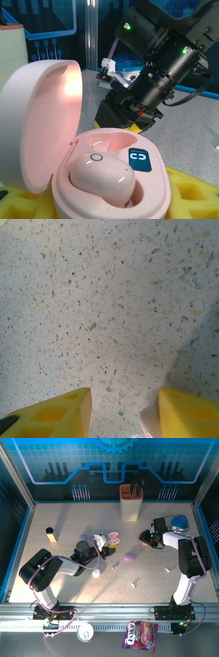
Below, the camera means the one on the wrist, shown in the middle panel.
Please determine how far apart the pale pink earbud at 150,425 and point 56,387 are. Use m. The distance is about 0.086 meters.
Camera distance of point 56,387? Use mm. Maybe 153 millimeters.
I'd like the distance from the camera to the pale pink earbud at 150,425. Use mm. 99 millimeters.
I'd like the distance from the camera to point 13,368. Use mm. 189 millimeters from the camera.
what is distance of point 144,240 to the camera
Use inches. Its depth is about 3.9 inches.
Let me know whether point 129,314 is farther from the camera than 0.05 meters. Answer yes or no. Yes
